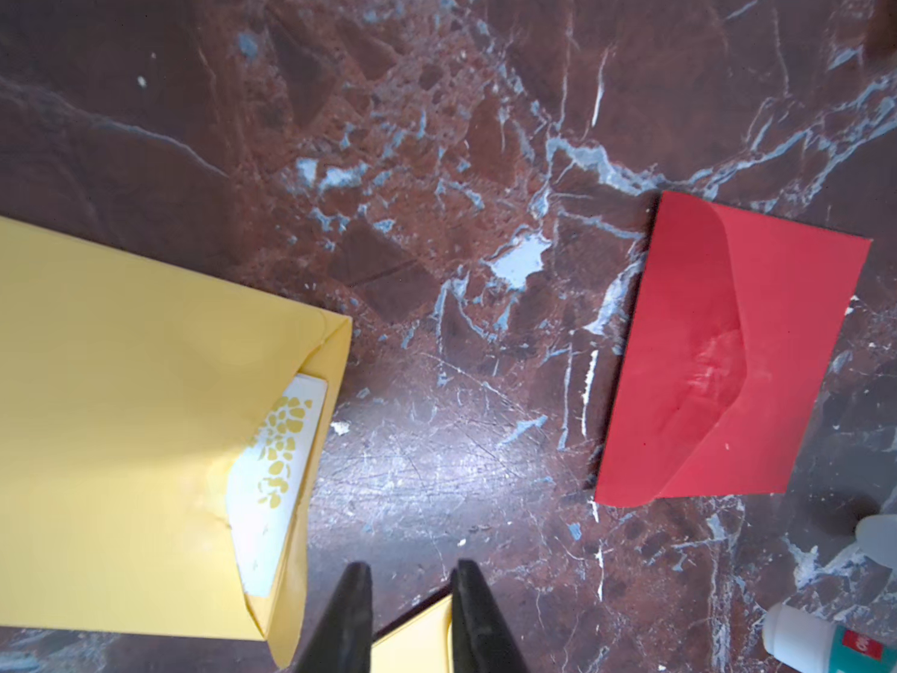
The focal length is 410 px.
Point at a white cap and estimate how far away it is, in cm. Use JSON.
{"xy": [797, 634], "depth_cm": 16.5}
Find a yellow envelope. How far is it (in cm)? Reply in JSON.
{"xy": [79, 376], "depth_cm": 10.8}
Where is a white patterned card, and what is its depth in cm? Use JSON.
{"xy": [288, 438], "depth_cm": 11.5}
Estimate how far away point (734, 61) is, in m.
0.137
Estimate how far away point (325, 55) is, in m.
0.108
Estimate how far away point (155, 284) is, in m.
0.109
